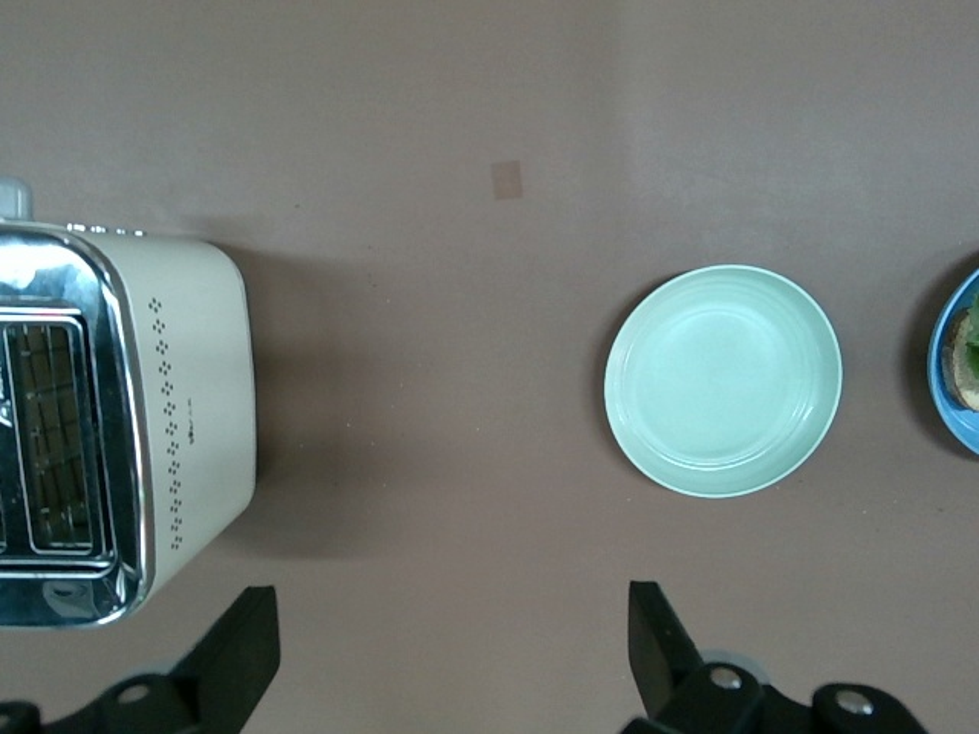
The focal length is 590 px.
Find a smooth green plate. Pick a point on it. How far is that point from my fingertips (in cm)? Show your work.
Where the fingertips would meet: at (457, 597), depth ≈ 16.4 cm
Smooth green plate: at (725, 367), depth ≈ 50.6 cm
Ahead = object depth − fingertip depth = 50.6 − 16.4 = 34.2 cm
Right of the fingertips ≈ 20.8 cm
Down from the fingertips ≈ -6.7 cm
Straight-line distance = √(ahead² + right² + down²) = √(34.2² + 20.8² + (-6.7)²) = 40.6 cm
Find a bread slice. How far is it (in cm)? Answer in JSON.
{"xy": [956, 367], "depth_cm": 49.6}
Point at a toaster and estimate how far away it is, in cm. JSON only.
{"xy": [127, 383], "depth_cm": 33.8}
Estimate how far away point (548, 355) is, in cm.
51.3
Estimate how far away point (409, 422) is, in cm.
52.4
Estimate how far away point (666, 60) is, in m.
0.471
